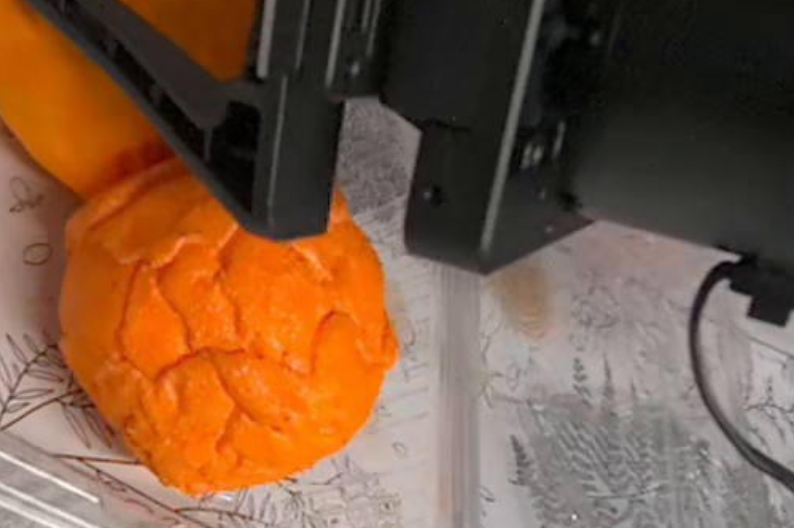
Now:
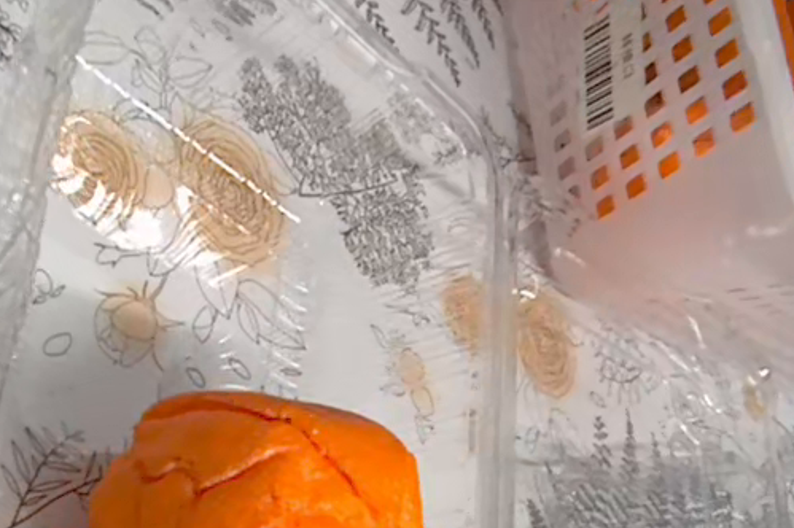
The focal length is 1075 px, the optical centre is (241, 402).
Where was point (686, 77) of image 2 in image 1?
hidden
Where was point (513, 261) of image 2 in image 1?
hidden
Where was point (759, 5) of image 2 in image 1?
out of view
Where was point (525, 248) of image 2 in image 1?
hidden
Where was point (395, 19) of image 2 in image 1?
out of view
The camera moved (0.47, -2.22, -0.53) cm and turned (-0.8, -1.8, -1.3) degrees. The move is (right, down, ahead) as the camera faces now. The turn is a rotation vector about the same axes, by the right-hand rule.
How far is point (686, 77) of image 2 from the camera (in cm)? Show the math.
Same point in image 1: hidden, so can't triangulate
Depth by eye ≈ 32.0 cm
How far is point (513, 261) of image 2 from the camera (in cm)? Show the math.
Same point in image 1: hidden, so can't triangulate
Depth by eye ≈ 37.9 cm
